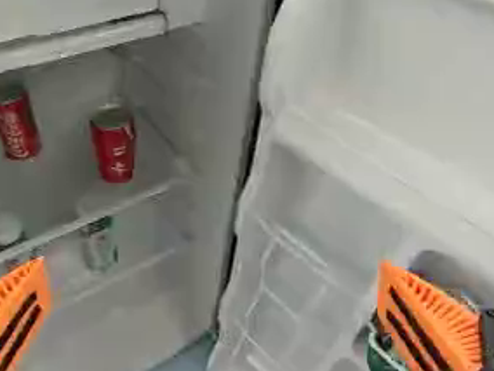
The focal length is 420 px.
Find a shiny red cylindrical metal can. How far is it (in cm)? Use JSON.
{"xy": [113, 122], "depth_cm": 53.9}
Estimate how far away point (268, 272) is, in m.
0.486
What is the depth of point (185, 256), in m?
0.803
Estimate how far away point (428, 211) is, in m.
0.296
